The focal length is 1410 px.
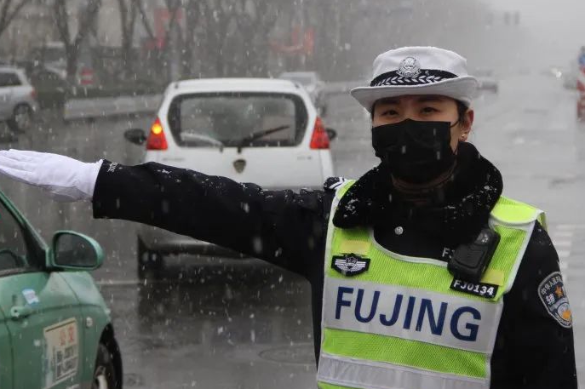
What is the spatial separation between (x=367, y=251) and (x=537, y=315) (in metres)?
0.36

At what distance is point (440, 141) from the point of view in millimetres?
2863

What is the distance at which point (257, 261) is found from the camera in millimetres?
12370

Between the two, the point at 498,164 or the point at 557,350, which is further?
the point at 498,164

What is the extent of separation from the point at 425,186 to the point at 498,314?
0.30 m

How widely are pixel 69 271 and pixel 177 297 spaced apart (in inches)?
234

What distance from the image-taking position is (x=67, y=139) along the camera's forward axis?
33.7 metres

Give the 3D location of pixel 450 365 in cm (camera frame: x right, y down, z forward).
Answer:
(31, 34, 278)

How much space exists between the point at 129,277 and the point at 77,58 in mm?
41183

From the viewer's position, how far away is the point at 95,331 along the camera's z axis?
533 cm

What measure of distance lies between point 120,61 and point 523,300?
65.6 m

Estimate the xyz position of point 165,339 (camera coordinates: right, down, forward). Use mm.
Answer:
(-814, 928, 9082)

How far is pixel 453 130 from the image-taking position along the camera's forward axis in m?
2.93

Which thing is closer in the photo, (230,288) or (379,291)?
(379,291)

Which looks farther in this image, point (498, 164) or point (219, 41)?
point (219, 41)

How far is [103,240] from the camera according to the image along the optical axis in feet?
46.6

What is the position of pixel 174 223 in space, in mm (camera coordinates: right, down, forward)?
(-252, 62, 3011)

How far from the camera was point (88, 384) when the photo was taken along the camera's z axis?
17.1ft

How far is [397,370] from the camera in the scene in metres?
2.80

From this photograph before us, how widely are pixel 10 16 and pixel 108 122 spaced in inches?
200

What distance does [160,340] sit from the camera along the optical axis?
9.06m

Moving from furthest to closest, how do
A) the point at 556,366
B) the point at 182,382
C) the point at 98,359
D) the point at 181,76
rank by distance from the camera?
the point at 181,76
the point at 182,382
the point at 98,359
the point at 556,366

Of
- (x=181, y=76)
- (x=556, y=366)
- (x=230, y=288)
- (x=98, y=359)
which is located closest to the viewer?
(x=556, y=366)
